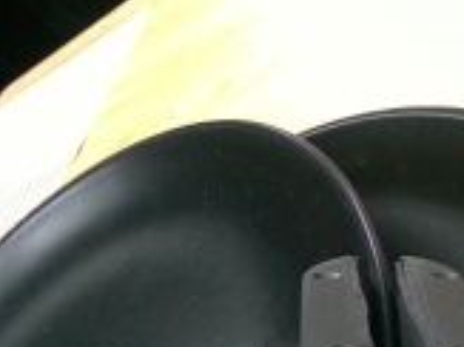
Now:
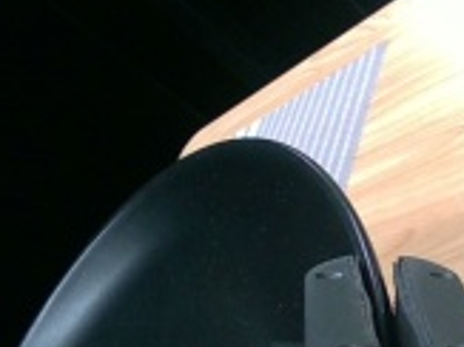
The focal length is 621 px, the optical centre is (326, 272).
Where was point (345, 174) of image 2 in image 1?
[103, 102]
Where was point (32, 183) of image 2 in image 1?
out of view
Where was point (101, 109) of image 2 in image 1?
out of view
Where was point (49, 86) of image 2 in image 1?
out of view
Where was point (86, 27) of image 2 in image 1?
out of view
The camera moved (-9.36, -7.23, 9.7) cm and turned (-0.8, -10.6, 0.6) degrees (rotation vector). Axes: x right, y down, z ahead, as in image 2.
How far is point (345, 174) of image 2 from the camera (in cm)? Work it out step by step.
Match in image 1: (103, 102)
Lens distortion: small
Without the rotation = (103, 102) rotated by (0.8, 10.6, -0.6) degrees = (224, 103)
Parallax in x = 224 - 345 = -121 px
Pixels from centre = 224 - 326 = -102 px
Depth = (focal length * move right - pixels from centre * move ahead) / parallax = (621 * (-9.36) - (-102) * 9.7) / (-121) = (-5812.56 - (-989.4)) / (-121) = -4823.16 / (-121) = 39.9 cm
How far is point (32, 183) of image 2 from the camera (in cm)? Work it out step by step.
Match in image 1: out of view, so can't triangulate
Estimated depth: about 118.8 cm
